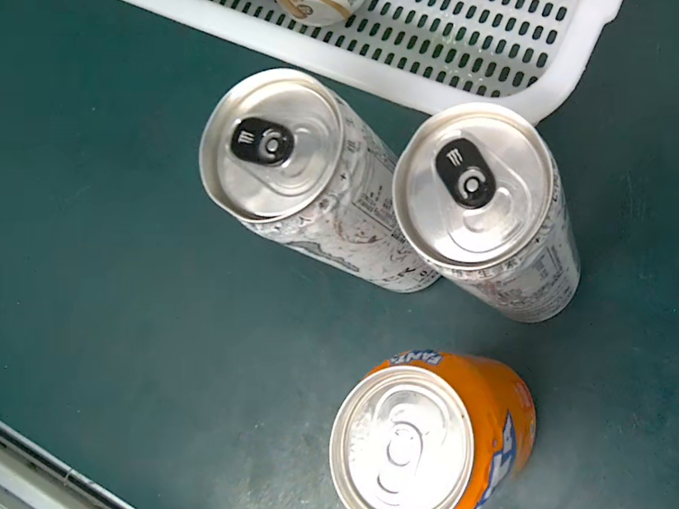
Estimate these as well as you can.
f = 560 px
Q1. What's the camera's distance to the spot at column 623, row 144 in m?
A1. 0.300

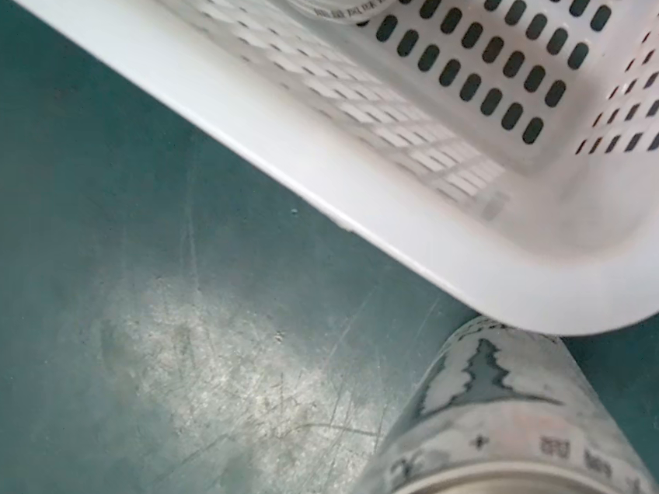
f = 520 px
Q2. What's the camera's distance to the spot at column 257, row 255 in m?
A2. 0.231

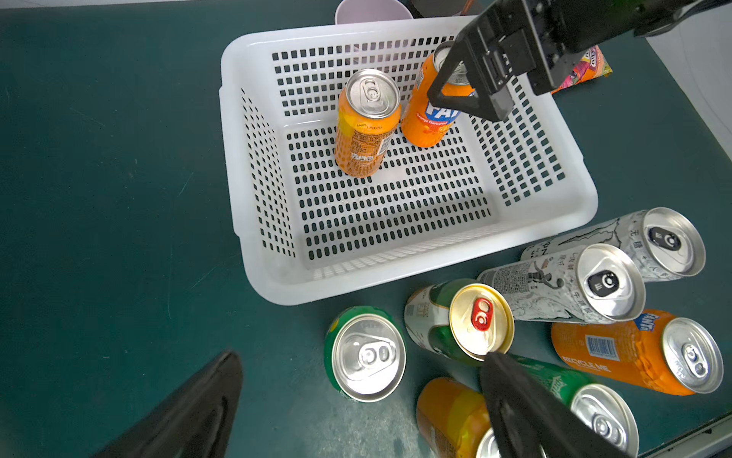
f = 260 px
Q3. What's the camera's distance to the spot at column 112, row 357 in m?
A3. 0.262

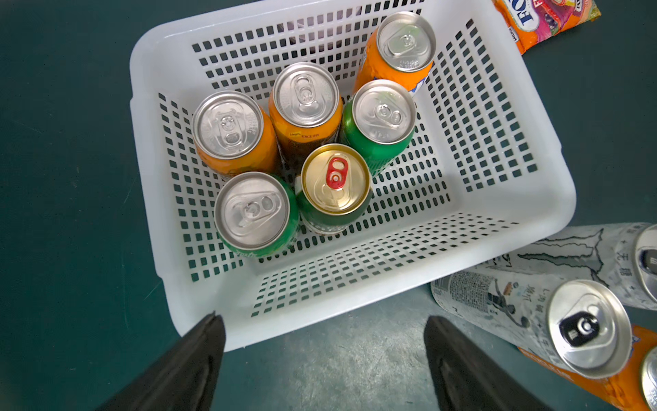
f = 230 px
Q4. What's the camera's distance to the spot at column 284, row 225 in m?
A4. 0.168

